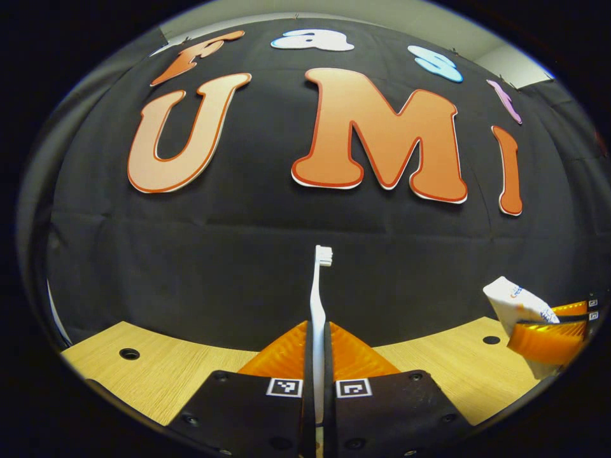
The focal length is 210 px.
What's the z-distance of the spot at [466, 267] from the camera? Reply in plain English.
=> The spot at [466, 267] sits about 375 millimeters away.
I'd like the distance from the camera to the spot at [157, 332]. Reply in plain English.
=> Estimated at 367 millimeters.
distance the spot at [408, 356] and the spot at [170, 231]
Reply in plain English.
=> Somewhere around 605 millimeters.
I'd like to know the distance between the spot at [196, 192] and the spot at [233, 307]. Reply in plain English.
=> About 264 millimeters, straight-line.
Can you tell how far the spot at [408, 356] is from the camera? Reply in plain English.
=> It's about 335 millimeters away.
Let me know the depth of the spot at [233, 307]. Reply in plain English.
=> I'd estimate 363 millimeters.
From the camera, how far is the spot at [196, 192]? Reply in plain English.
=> 339 millimeters, roughly.
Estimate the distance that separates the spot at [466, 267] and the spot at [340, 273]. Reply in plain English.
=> It comes to 330 millimeters.
